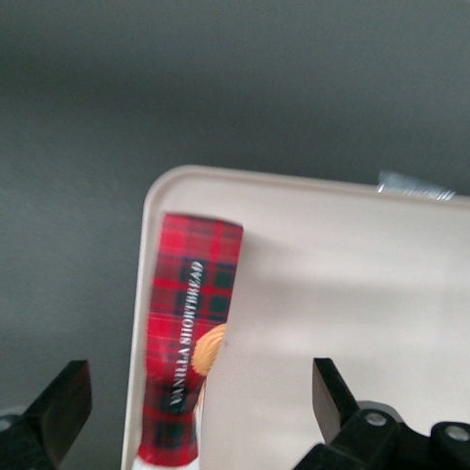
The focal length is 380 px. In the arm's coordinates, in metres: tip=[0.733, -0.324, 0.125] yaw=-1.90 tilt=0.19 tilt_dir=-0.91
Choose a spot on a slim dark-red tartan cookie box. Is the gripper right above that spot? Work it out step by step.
Slim dark-red tartan cookie box: at (187, 332)
Where the gripper would land: (197, 350)
Gap right in the image: about -0.004 m
Gap up in the image: about 0.009 m
Image right, in the arm's axes = (cos(yaw), sin(yaw)) = (cos(-1.90), sin(-1.90)) = (-0.323, -0.946)
Image up, in the arm's axes = (-sin(yaw), cos(yaw)) = (0.946, -0.323)
Move = gap right * image right + gap up * image up = -0.004 * (-0.323, -0.946) + 0.009 * (0.946, -0.323) = (0.010, 0.001) m
Target = tip + move = (0.733, -0.324) + (0.010, 0.001) = (0.743, -0.323) m
Length of the move = sqrt(0.010^2 + 0.001^2) = 0.010 m
Lined up (within 0.02 m)? 0.010 < 0.02, so yes
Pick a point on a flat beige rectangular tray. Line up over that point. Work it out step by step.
Flat beige rectangular tray: at (372, 293)
Where the gripper would land: (197, 350)
Gap right in the image: about 0.137 m
Gap up in the image: about 0.009 m
Image right, in the arm's axes = (cos(yaw), sin(yaw)) = (cos(-1.90), sin(-1.90)) = (-0.323, -0.946)
Image up, in the arm's axes = (-sin(yaw), cos(yaw)) = (0.946, -0.323)
Move = gap right * image right + gap up * image up = 0.137 * (-0.323, -0.946) + 0.009 * (0.946, -0.323) = (-0.036, -0.133) m
Target = tip + move = (0.733, -0.324) + (-0.036, -0.133) = (0.697, -0.457) m
Length of the move = sqrt((-0.036)^2 + (-0.133)^2) = 0.138 m
Lined up to begin with (within 0.02 m)? 0.138 >= 0.02, so no
